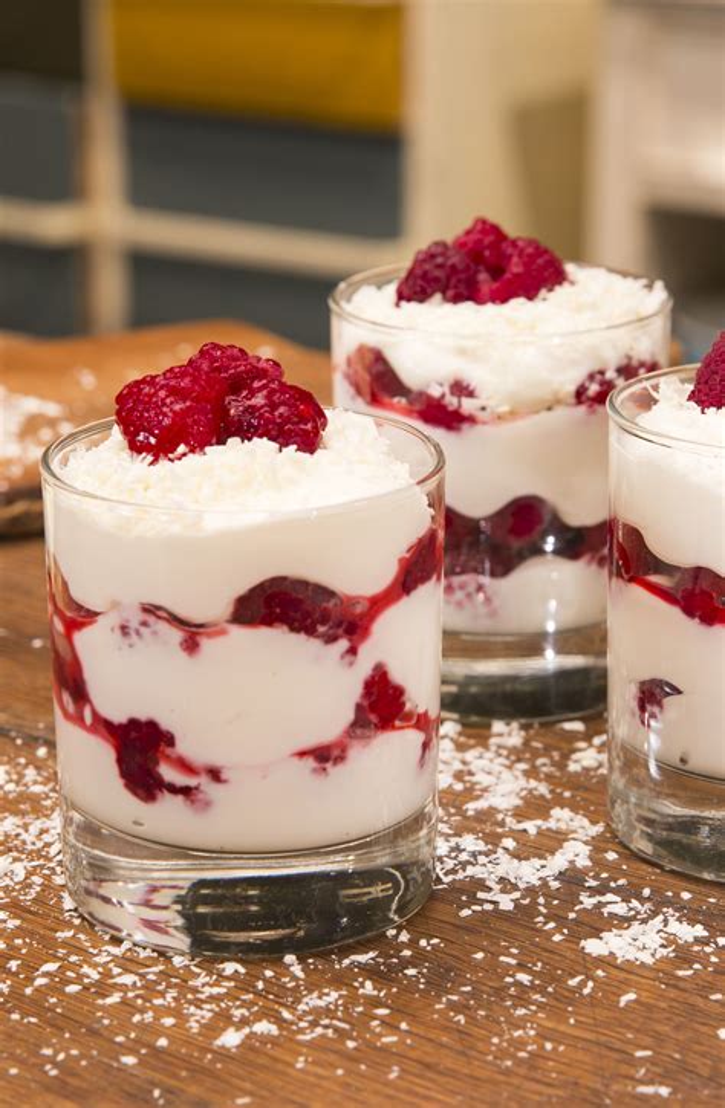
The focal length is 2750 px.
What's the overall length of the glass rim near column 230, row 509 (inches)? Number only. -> 3.1
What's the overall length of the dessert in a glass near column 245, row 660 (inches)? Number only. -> 4.6
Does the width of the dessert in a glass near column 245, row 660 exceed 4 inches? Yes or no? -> no
